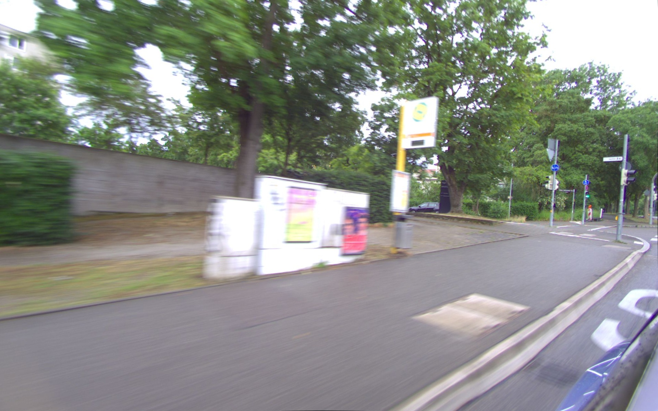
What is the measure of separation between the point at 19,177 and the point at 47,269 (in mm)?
2509

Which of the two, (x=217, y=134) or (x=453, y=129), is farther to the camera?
(x=217, y=134)

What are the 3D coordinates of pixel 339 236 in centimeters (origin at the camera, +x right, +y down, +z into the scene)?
(29, 62, 632)

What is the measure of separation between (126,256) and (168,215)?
15.3 feet

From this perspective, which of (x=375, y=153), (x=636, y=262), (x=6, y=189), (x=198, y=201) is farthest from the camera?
(x=375, y=153)

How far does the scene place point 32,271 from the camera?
483cm

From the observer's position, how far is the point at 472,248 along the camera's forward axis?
8767 mm

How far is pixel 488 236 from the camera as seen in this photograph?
11.7m

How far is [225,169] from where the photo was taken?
1238 cm

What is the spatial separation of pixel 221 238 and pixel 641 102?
181 feet

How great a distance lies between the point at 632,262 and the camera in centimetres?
807

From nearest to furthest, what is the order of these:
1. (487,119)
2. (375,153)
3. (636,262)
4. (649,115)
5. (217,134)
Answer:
(636,262) < (375,153) < (487,119) < (217,134) < (649,115)

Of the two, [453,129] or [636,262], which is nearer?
[636,262]

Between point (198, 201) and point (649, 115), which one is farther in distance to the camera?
point (649, 115)

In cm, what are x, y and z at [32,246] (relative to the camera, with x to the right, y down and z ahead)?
(-557, 82, 648)

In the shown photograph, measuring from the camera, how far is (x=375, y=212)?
13.1 m

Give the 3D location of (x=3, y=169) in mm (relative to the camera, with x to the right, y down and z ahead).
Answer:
(-5741, -552, 6085)

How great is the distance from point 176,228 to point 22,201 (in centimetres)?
309

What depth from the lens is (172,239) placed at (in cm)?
773

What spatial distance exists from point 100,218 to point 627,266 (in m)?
13.1

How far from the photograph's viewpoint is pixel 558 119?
41.7 m

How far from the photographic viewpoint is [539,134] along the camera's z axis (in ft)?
132

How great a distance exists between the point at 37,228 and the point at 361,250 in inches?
253
